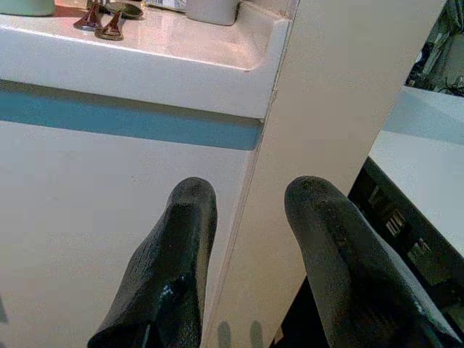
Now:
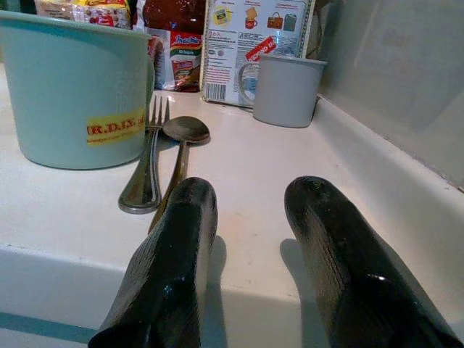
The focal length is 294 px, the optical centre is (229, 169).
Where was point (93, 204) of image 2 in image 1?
[56, 26]
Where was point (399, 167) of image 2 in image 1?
[260, 17]
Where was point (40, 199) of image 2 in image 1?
[17, 19]
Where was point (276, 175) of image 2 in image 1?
[188, 35]
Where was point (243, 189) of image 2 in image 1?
[161, 35]
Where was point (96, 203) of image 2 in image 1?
[57, 26]
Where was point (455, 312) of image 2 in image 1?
[257, 66]
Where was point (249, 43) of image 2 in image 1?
out of view
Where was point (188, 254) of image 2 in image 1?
on the gripper
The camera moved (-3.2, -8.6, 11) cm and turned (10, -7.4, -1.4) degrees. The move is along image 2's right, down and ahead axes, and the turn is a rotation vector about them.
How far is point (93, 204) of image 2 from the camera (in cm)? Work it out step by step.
Same point in image 1: (56, 26)
Lens distortion: small
With the camera's turn undone = (56, 26) rotated by (-10, 7.4, 1.4) degrees = (115, 88)
Shift in y = 88 - 204 = -116 px
Pixels from centre = 88 - 169 = -81 px
Depth = (focal length * move down - pixels from centre * move ahead) / shift = (294 * (-8.6) - (-81) * 11) / (-116) = (-2528.4 - (-891)) / (-116) = -1637.4 / (-116) = 14.1 cm
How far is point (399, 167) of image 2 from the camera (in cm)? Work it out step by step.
Same point in image 1: (260, 17)
Lens distortion: small
With the camera's turn undone = (260, 17) rotated by (-10, 7.4, 1.4) degrees = (299, 76)
Shift in x = 299 - 399 = -100 px
Pixels from centre = 299 - 229 = 70 px
Depth = (focal length * move right - pixels from centre * move ahead) / shift = (294 * (-3.2) - 70 * 11) / (-100) = (-940.8 - 770) / (-100) = -1710.8 / (-100) = 17.1 cm
